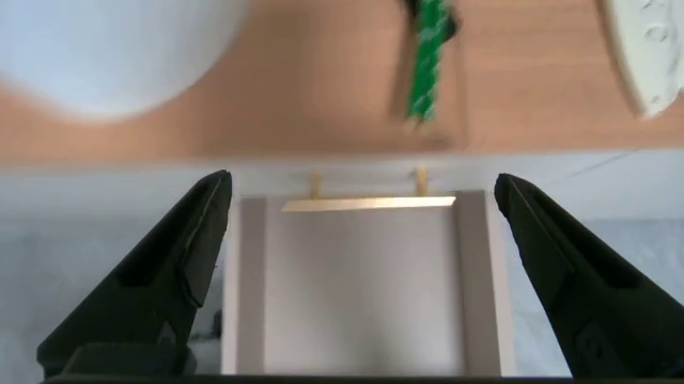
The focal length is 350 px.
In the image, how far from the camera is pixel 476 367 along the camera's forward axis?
508mm

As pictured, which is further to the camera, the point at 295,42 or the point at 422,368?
the point at 422,368

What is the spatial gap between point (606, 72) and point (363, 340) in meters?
0.480

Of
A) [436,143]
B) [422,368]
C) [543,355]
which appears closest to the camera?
[436,143]

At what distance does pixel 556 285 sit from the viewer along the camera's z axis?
0.093 metres

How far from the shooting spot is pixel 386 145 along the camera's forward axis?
17.9cm

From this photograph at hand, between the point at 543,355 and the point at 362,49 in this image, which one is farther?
the point at 543,355

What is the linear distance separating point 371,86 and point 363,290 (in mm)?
428

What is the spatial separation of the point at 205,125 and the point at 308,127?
56mm

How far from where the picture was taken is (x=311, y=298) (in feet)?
1.842

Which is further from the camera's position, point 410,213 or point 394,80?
point 410,213

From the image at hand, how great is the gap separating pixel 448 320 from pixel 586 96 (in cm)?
44.1

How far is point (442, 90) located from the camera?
7.15 inches

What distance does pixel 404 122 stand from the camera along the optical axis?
0.180m

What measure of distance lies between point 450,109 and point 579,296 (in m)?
0.117

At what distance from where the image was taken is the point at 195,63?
196 millimetres

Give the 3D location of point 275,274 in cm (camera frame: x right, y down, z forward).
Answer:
(-10.7, 13.7, 57.3)

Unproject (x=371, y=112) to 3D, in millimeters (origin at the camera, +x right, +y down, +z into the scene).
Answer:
(16, -41, 183)

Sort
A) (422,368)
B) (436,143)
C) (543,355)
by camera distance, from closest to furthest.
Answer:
(436,143), (422,368), (543,355)

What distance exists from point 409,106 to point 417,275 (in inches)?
16.66

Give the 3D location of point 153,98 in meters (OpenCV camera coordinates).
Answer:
(-0.104, -0.052, 0.192)

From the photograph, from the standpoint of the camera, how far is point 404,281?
55.2 centimetres

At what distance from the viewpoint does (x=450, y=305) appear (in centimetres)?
54.1
